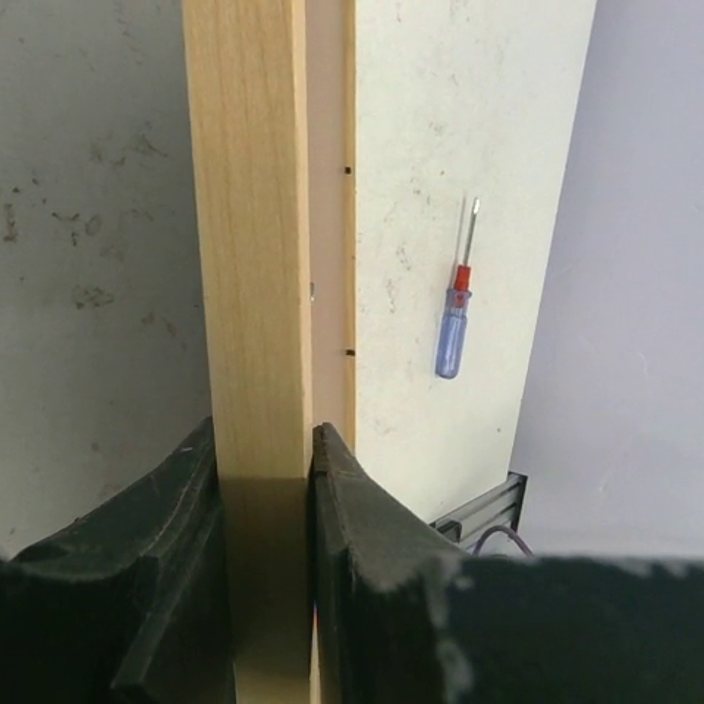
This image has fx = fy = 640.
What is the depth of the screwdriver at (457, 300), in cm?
58.5
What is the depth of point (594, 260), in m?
0.792
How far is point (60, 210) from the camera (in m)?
0.270
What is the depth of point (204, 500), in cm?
9.7
